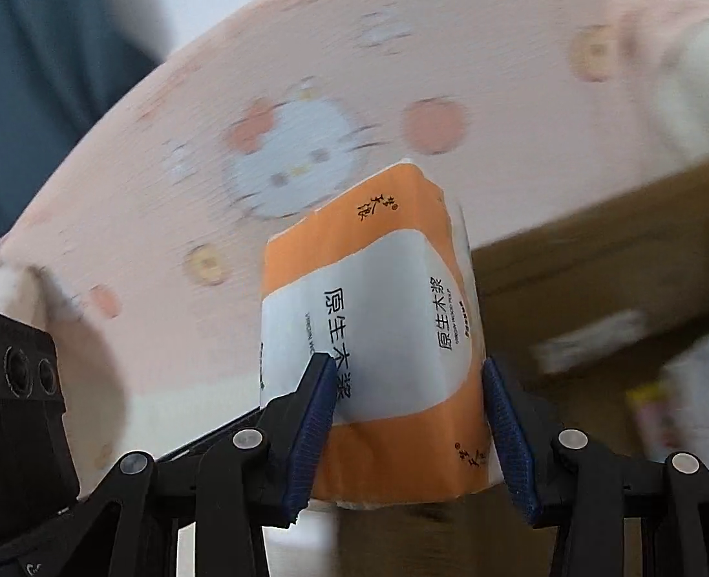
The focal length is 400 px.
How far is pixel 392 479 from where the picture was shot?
0.10 metres

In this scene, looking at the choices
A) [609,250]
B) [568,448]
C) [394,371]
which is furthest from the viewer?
[609,250]

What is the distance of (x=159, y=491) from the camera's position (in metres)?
0.07

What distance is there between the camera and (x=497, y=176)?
0.43 m

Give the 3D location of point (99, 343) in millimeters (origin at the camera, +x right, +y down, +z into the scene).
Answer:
(-584, 134, 766)

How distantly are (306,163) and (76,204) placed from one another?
0.50 metres

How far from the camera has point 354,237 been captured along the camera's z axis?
0.435ft

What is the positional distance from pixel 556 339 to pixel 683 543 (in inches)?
9.89

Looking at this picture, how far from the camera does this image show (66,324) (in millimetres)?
767

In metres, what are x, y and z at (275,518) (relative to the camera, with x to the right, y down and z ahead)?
(-0.017, 0.046, 0.069)

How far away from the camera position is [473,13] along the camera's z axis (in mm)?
350

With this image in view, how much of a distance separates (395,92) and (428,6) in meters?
0.11

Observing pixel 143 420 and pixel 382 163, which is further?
pixel 143 420

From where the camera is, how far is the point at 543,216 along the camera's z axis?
44.0 cm

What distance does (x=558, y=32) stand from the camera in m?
0.33

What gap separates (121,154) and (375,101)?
43.0cm

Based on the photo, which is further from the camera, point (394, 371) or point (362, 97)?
point (362, 97)

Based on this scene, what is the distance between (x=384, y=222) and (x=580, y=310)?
0.20 meters

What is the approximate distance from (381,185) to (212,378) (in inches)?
23.84

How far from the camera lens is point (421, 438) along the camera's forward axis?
102 mm

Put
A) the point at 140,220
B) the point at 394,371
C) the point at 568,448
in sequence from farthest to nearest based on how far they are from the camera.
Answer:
the point at 140,220
the point at 394,371
the point at 568,448

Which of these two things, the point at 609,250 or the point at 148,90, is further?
the point at 148,90

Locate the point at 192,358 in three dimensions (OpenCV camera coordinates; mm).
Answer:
(-295, 129, 675)
